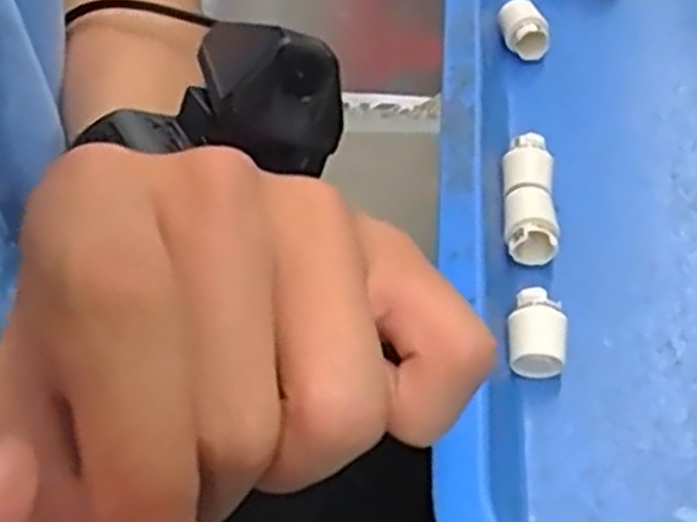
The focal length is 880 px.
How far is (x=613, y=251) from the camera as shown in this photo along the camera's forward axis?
342 millimetres

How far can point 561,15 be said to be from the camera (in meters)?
0.437

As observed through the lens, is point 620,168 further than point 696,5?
No

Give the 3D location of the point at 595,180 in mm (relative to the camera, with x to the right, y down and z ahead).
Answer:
(105, -34, 367)

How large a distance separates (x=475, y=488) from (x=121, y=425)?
150 millimetres

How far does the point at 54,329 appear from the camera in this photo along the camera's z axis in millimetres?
134

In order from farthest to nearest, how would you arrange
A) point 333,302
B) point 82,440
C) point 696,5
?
1. point 696,5
2. point 333,302
3. point 82,440

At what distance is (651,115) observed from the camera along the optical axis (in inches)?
15.29

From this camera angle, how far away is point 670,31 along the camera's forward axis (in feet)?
1.395

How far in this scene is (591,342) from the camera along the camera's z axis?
1.051 feet

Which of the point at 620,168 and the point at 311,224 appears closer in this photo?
the point at 311,224

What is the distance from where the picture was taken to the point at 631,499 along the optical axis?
28.5 centimetres

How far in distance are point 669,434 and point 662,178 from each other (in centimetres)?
11.5

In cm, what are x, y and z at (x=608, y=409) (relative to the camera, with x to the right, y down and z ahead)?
(9.0, 5.2, 30.4)

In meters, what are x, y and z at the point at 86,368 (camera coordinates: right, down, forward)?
(-0.037, 0.015, 0.133)

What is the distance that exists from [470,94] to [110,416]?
254mm

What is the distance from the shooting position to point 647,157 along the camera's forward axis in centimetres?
37.1

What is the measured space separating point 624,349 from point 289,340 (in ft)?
0.621

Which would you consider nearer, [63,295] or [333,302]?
[63,295]

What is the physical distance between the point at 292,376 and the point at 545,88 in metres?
0.288

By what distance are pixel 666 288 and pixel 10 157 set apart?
0.764 feet

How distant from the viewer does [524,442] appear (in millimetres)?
301

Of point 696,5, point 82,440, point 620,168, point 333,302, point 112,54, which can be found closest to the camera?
point 82,440
